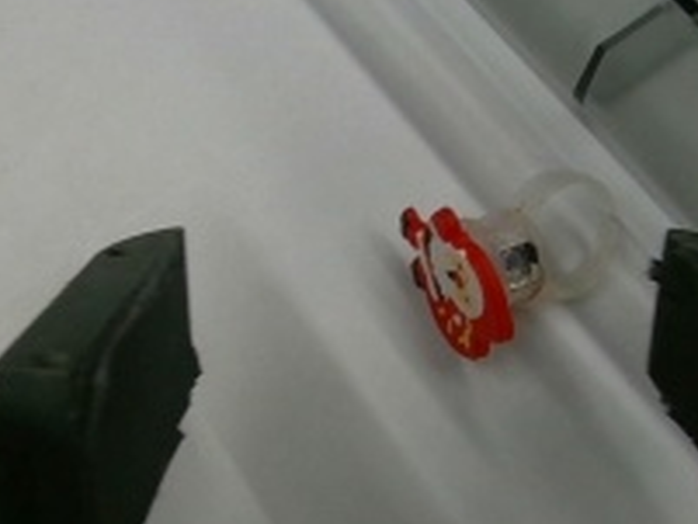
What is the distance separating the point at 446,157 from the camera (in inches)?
5.31

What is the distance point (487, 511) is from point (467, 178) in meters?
0.056

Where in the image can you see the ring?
[494, 275]

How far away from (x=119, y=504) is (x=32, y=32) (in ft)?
0.356

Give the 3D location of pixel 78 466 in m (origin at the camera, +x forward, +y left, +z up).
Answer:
(0.065, 0.023, -0.017)

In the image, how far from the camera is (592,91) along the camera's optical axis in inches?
4.78

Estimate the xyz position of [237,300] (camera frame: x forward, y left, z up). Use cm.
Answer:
(12.8, 1.9, -0.6)

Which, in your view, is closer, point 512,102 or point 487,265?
point 487,265

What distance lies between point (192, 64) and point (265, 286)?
46mm

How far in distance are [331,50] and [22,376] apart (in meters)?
0.096

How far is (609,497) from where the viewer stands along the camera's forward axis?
11.6 cm

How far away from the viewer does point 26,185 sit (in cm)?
13.5

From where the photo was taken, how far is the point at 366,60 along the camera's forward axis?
141 millimetres

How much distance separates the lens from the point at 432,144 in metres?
0.136

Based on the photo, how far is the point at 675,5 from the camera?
3.56 inches

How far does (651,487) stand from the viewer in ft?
0.382

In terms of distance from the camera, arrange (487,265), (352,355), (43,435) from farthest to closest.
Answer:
(352,355) > (487,265) > (43,435)

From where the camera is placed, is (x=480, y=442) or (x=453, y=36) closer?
(x=480, y=442)
